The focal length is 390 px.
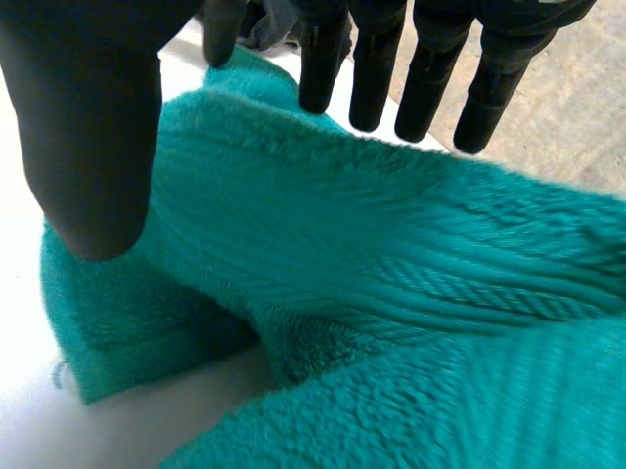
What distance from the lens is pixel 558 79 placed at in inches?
23.36

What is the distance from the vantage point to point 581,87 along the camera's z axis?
574 millimetres

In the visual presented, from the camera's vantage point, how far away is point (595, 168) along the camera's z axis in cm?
56.8

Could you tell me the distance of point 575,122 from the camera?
58.1 cm

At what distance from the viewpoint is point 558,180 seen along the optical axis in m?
0.60

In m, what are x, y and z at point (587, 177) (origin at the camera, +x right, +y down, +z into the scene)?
(0.418, -0.081, 0.574)

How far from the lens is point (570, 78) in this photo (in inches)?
22.94

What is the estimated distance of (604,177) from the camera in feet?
1.84

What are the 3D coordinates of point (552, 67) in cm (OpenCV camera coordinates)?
(38.1, -25.7, 59.9)

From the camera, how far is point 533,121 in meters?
0.62

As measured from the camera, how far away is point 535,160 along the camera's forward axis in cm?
62.1

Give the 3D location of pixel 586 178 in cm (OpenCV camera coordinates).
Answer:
(41.7, -8.0, 57.5)
